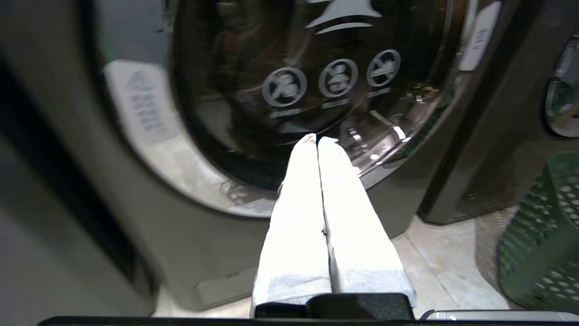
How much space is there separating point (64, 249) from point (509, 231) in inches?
38.79

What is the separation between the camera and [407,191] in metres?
0.703

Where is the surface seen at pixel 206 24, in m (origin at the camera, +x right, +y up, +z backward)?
(-0.085, 0.144, -0.303)

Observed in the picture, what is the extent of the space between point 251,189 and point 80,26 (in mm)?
282

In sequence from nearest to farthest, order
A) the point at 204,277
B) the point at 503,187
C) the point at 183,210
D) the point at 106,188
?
the point at 106,188, the point at 183,210, the point at 204,277, the point at 503,187

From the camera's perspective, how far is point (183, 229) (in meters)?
0.492

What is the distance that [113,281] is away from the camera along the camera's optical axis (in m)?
0.564

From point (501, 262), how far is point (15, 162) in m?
1.013

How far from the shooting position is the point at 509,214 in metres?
0.933

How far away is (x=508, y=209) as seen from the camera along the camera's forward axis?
3.084 feet

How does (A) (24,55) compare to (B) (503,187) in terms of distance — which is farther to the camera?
(B) (503,187)

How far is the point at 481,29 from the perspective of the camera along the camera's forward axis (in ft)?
1.438

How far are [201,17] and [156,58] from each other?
0.061 meters

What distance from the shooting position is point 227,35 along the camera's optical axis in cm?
31.8

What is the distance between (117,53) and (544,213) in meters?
0.804

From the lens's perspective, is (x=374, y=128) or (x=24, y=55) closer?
(x=24, y=55)

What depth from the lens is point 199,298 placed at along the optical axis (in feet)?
2.212

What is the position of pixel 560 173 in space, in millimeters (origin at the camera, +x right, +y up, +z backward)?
(645, -20, -704)

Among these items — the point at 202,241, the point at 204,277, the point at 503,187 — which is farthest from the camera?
the point at 503,187

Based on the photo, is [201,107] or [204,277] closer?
[201,107]

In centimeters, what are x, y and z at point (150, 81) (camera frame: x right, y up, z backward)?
(-14.5, 8.7, -30.8)

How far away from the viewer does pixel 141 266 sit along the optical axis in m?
0.661

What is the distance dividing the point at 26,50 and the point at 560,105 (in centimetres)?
87.6
